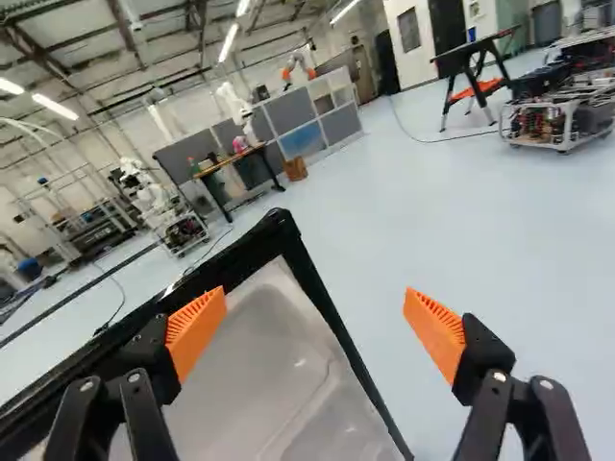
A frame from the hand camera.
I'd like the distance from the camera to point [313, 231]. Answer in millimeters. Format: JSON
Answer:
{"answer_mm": 2096}
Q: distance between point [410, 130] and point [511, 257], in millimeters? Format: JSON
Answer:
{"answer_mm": 3210}
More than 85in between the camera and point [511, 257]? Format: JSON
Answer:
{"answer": false}
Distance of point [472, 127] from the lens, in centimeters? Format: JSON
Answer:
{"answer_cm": 278.0}
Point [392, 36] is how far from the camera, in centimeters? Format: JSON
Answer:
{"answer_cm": 758.6}
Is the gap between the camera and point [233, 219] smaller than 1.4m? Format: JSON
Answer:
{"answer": false}
